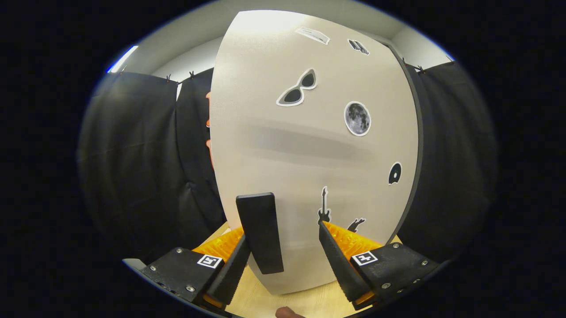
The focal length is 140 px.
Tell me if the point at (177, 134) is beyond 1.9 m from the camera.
no
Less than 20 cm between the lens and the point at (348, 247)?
yes
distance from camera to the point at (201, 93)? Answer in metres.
0.77 m
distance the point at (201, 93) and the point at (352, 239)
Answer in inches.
45 in
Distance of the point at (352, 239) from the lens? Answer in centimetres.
10 cm
